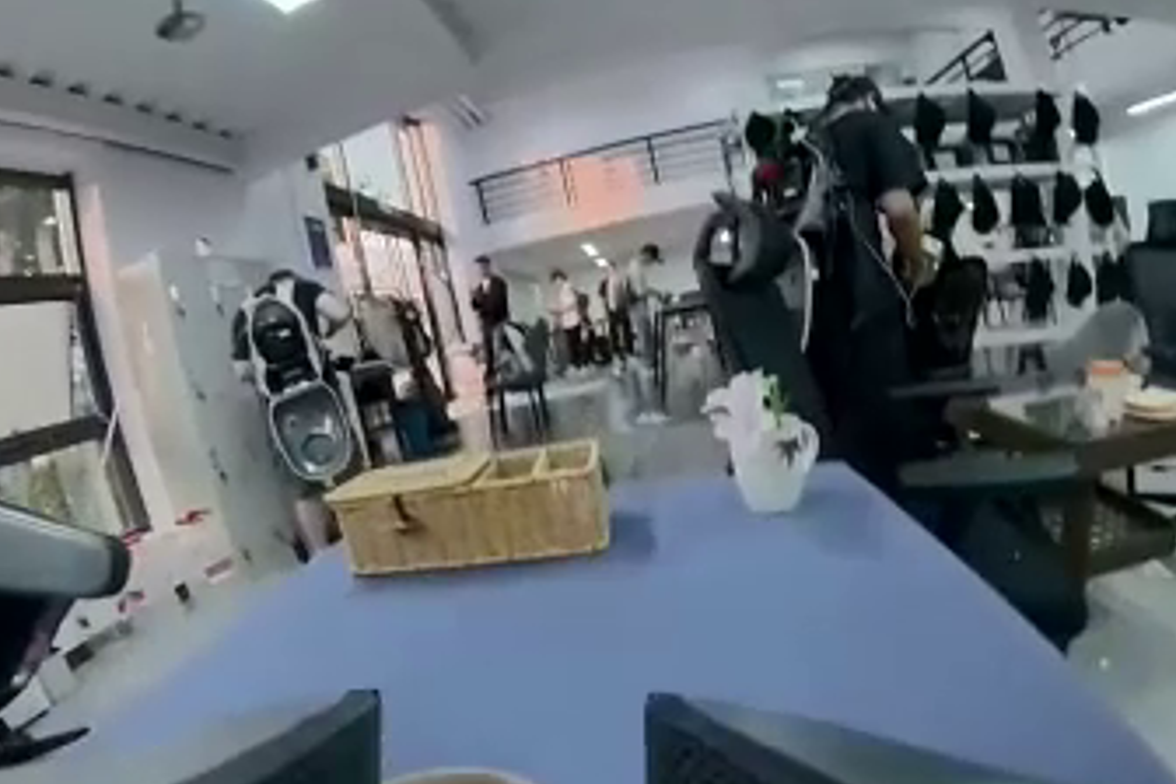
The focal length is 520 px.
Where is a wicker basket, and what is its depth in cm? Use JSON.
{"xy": [477, 505], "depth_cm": 56.5}
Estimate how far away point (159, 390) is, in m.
2.510
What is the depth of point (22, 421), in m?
2.200
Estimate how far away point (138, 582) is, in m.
2.349
